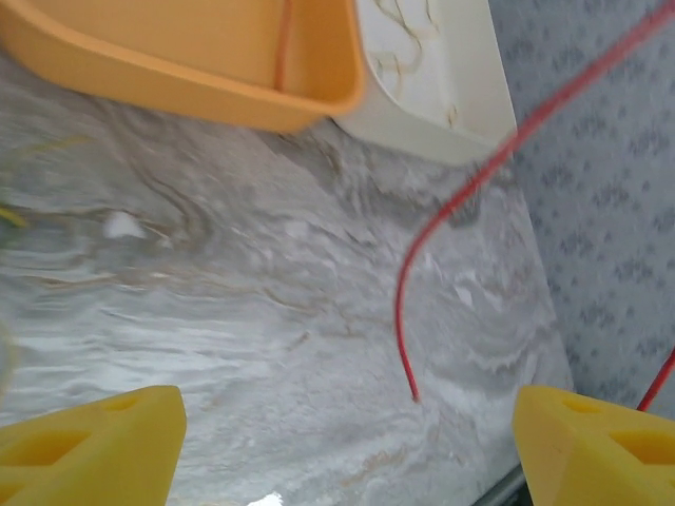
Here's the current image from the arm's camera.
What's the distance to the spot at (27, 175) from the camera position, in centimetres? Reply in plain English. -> In camera coordinates, the spot at (27, 175) has a depth of 23.2 cm.
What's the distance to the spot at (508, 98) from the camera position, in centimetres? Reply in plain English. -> In camera coordinates, the spot at (508, 98) has a depth of 50.7 cm.
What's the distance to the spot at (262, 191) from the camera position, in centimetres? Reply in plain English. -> In camera coordinates, the spot at (262, 191) has a depth of 33.2 cm.
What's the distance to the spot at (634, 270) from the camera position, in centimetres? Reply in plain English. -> In camera coordinates, the spot at (634, 270) has a depth of 60.4 cm.
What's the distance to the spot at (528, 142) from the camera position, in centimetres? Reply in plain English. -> In camera coordinates, the spot at (528, 142) has a depth of 70.6 cm.
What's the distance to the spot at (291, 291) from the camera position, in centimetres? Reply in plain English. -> In camera coordinates, the spot at (291, 291) has a depth of 32.8 cm.
